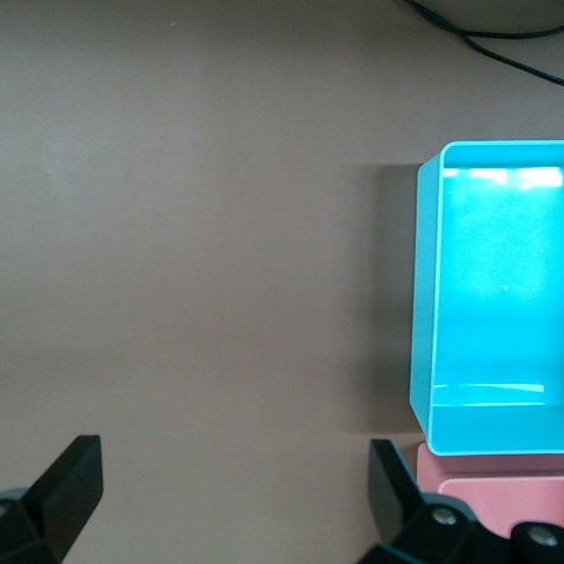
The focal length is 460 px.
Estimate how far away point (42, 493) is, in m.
0.12
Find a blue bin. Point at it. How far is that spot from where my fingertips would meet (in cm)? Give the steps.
Where the fingertips would meet: pixel (238, 449), depth ≈ 16.4 cm
Blue bin: pixel (529, 305), depth ≈ 55.1 cm
Forward = object depth − fingertip depth = 55.1 − 16.4 = 38.7 cm
Right of the fingertips ≈ 32.8 cm
Down from the fingertips ≈ -3.3 cm
Distance = √(forward² + right² + down²) = √(38.7² + 32.8² + (-3.3)²) = 50.8 cm
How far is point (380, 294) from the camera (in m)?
0.55
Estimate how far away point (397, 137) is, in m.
0.52
